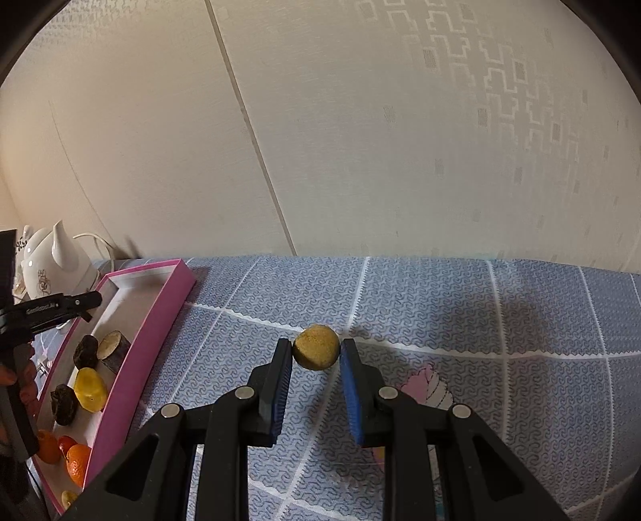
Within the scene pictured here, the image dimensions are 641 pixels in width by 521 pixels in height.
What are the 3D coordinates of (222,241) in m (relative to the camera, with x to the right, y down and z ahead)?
(-0.112, -0.045, 0.280)

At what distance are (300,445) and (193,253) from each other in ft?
0.937

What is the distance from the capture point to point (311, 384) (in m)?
0.146

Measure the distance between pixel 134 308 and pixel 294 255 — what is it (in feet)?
0.718

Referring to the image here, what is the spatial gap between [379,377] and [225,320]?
0.500 feet

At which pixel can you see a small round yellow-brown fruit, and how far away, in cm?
(317,348), 11.8 cm

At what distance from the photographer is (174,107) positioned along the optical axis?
0.163 metres

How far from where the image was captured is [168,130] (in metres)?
0.184

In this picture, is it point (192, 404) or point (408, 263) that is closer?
point (192, 404)

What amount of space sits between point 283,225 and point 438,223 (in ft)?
0.471

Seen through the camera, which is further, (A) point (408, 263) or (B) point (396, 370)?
(A) point (408, 263)

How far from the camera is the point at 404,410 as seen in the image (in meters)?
0.068

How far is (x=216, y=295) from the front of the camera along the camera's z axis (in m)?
0.227

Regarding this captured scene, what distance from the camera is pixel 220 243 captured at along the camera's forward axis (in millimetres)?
283

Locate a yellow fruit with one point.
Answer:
[90,390]

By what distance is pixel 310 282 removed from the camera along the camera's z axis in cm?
21.1

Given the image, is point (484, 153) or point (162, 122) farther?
point (162, 122)

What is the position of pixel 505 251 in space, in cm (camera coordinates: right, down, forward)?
(17.0, -2.5, 17.3)

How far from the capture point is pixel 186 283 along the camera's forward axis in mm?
247
